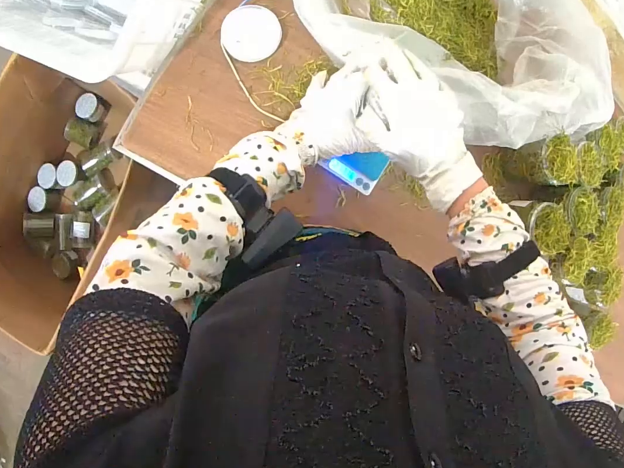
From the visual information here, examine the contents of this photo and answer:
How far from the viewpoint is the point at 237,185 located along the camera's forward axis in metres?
0.327

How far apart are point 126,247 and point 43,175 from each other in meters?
1.108

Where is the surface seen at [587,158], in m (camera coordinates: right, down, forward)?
(0.468, -0.138, 0.475)

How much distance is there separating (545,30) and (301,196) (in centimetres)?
53.0

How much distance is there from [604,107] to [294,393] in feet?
2.132

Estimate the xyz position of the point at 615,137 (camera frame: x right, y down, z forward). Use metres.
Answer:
(0.566, -0.194, 0.484)

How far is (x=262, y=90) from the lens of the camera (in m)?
0.487

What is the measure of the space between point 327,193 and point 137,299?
357 mm

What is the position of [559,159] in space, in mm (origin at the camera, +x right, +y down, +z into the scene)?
(375, -120, 449)

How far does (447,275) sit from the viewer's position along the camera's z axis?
1.252 ft

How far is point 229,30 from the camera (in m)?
0.444

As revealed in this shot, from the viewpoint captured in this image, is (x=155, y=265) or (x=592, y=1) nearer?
(x=155, y=265)

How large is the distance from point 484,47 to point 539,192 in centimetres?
29.3

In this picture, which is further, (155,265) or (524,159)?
(524,159)

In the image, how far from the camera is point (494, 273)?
1.068ft

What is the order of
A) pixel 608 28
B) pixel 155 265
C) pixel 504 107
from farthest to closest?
pixel 608 28, pixel 504 107, pixel 155 265

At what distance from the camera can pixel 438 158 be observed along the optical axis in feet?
1.129

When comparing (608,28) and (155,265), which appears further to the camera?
(608,28)

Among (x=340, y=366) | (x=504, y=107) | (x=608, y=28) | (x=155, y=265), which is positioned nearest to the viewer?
(x=340, y=366)

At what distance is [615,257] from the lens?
483 millimetres

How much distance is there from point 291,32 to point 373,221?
1.045 feet

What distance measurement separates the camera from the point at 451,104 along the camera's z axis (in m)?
0.367

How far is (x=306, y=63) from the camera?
0.498 meters
